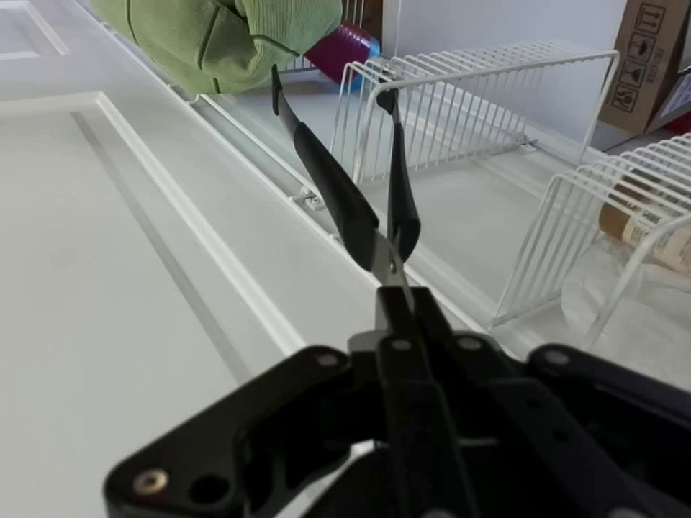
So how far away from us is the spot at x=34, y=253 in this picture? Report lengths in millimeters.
371mm
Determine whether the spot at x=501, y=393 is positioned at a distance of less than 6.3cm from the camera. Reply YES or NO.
NO
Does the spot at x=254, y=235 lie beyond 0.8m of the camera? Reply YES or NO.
NO
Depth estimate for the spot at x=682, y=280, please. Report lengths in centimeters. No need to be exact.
31cm
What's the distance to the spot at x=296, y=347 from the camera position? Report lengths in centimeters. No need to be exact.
32cm
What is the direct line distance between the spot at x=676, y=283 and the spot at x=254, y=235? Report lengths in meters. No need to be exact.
0.28m
